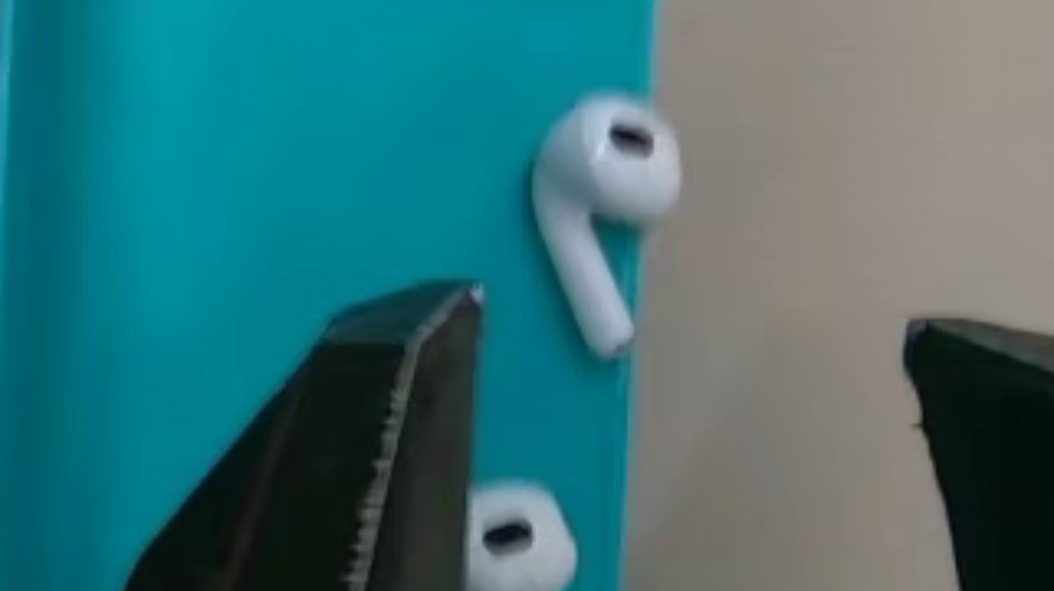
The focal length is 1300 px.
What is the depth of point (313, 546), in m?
0.066
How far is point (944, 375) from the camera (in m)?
0.098
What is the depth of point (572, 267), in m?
0.157
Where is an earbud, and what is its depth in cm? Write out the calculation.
Pixel: (609, 159)
Edge pixels: (568, 297), (632, 101)
Span in the image = √((632 − 568)² + (297 − 101)²) = 206 px
True span ≈ 2.5 cm
Depth = focal length × true span / span in the image = 1300 × 2.5 / 206 = 15.8 cm
